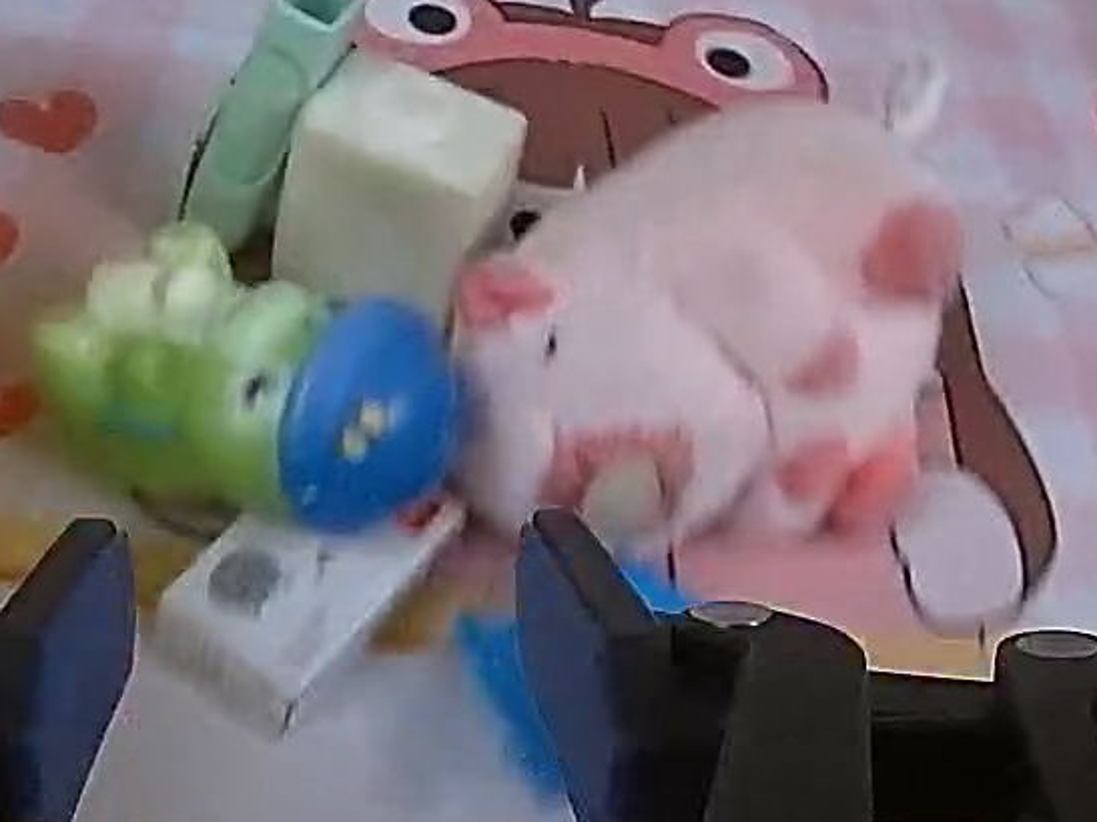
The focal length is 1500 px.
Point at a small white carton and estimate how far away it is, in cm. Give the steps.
Pixel: (295, 612)
Edges: (238, 521), (370, 644)
Size in pixels = sqrt((370 - 238)**2 + (644 - 521)**2) = 180 px
Actual size ~ 3.2 cm
Distance = focal length * actual size / size in pixels = 1500 * 3.2 / 180 = 26.7 cm
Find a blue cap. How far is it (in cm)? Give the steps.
Pixel: (372, 418)
Edges: (370, 299), (370, 524)
Size in pixels = 524 - 299 = 225 px
Actual size ~ 3.8 cm
Distance = focal length * actual size / size in pixels = 1500 * 3.8 / 225 = 25.3 cm
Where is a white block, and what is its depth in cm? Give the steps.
Pixel: (396, 191)
Edges: (289, 156), (507, 219)
Size in pixels = sqrt((507 - 289)**2 + (219 - 156)**2) = 227 px
Actual size ~ 4.5 cm
Distance = focal length * actual size / size in pixels = 1500 * 4.5 / 227 = 29.7 cm
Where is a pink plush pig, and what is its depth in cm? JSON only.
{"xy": [716, 351], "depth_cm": 26.2}
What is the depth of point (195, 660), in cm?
25.5
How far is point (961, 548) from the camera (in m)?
0.302
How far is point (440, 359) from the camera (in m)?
0.254
